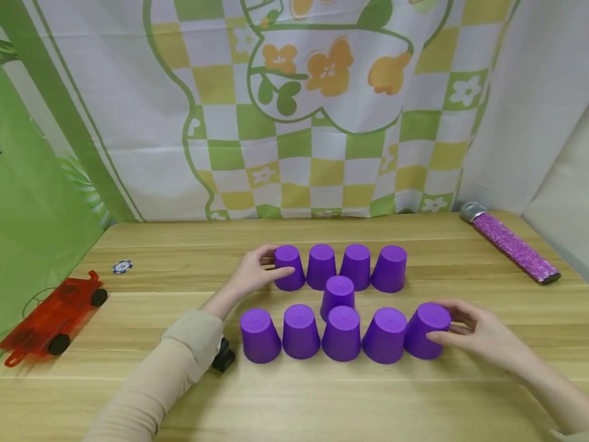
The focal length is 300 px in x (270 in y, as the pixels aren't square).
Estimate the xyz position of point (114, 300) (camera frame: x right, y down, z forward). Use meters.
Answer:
(-0.345, 0.169, 0.561)

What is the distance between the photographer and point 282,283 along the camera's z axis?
0.562 m

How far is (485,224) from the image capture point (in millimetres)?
642

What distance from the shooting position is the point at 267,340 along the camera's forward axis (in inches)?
16.59

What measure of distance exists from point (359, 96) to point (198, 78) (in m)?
0.294

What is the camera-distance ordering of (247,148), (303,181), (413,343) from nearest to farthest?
1. (413,343)
2. (247,148)
3. (303,181)

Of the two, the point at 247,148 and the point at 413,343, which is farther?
the point at 247,148

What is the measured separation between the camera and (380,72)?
0.486 m

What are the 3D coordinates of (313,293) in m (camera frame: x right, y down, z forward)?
(0.036, 0.153, 0.560)

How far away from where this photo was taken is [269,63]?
48.0cm

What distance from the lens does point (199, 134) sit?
23.19 inches

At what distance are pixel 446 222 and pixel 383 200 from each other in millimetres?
151

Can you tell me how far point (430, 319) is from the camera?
41.1 centimetres

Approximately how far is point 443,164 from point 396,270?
0.979 ft

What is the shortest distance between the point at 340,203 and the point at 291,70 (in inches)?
12.69

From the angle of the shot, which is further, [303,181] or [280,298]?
[303,181]

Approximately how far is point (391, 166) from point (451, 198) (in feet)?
0.578

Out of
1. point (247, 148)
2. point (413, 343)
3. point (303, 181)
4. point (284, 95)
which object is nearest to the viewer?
point (413, 343)

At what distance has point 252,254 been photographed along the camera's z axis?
1.680 ft

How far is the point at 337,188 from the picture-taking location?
2.148 ft

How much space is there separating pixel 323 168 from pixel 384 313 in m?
0.341

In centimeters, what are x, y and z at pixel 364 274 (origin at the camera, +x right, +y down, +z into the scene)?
(12.7, 10.6, 53.7)

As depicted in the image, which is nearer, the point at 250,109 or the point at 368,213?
the point at 250,109
